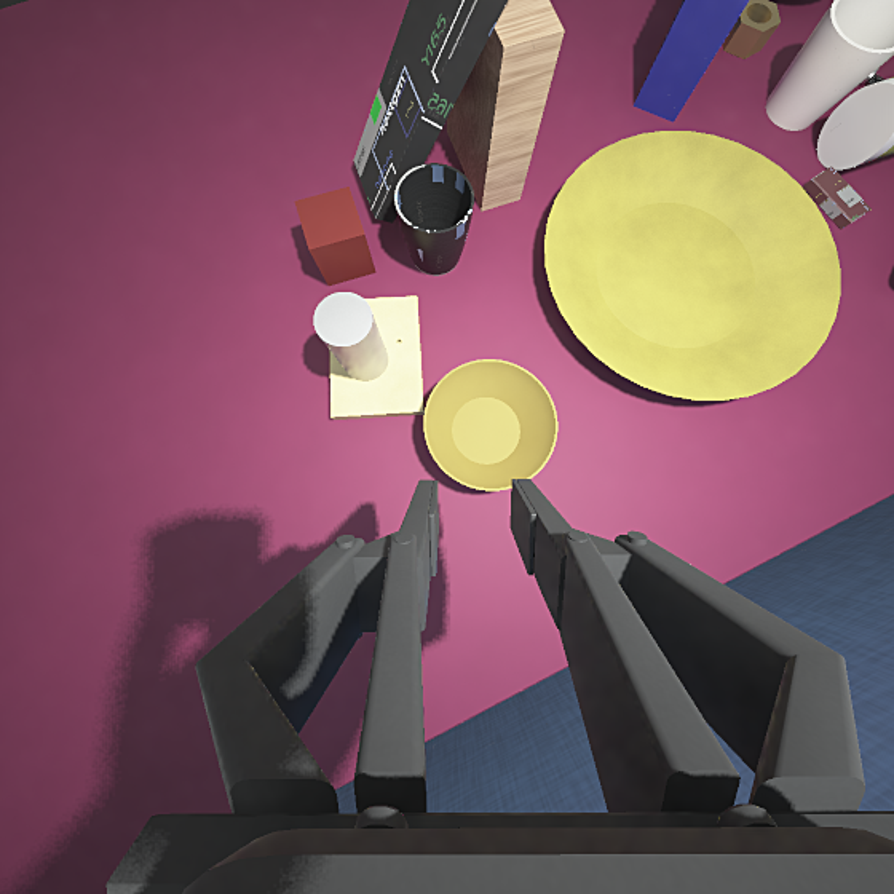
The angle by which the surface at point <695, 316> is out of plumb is 90 degrees.
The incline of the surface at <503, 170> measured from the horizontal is 90 degrees.
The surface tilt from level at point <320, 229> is 0 degrees.
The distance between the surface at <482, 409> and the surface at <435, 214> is 6.8 inches.
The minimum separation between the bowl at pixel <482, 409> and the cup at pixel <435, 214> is 3.6 inches.
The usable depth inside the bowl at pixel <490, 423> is 1.0 inches.
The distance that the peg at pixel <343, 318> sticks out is 2.5 inches.
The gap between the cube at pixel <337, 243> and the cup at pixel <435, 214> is 1.1 inches.
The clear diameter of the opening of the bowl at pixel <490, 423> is 3.7 inches.
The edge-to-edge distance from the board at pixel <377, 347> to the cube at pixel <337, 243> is 0.8 inches.
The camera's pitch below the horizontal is 81 degrees.
